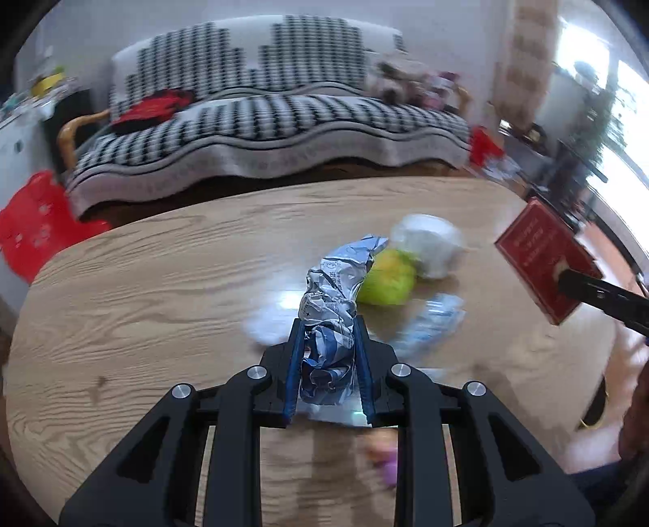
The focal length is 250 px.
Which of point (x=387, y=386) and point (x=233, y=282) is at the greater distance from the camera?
Point (x=233, y=282)
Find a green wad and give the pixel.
(x=389, y=279)
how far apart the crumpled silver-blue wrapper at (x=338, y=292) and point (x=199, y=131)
Roughly 28.6 inches
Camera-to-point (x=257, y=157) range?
Roughly 26.8 inches
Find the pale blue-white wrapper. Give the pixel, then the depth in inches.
(x=434, y=320), 9.0 inches
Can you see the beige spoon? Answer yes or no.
No
